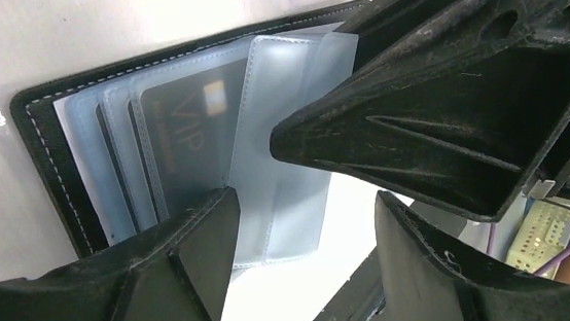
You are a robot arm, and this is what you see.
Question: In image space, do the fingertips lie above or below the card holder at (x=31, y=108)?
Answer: In the image, the fingertips are below the card holder at (x=31, y=108).

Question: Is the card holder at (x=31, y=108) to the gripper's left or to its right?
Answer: Pretty sure it's left.

